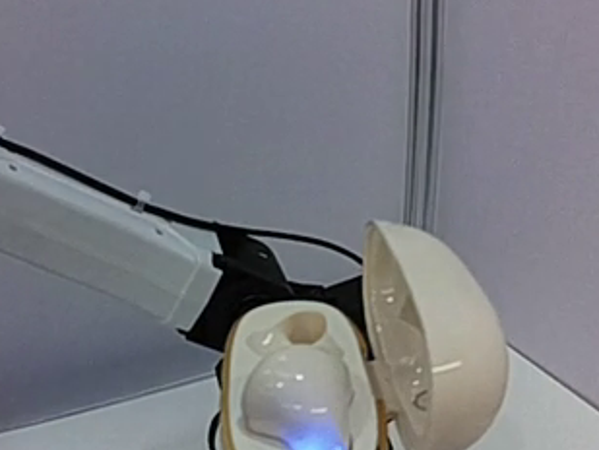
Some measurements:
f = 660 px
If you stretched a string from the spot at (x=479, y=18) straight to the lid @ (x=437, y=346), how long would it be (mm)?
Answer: 717 millimeters
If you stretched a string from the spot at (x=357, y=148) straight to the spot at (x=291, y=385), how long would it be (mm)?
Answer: 758 millimeters
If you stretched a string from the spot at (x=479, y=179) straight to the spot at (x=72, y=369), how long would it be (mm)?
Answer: 541 millimeters
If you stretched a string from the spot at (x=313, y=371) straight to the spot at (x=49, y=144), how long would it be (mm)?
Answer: 621 millimeters
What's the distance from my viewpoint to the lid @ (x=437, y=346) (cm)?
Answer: 8.3 centimeters
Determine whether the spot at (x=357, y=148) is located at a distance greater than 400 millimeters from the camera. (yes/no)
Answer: Yes
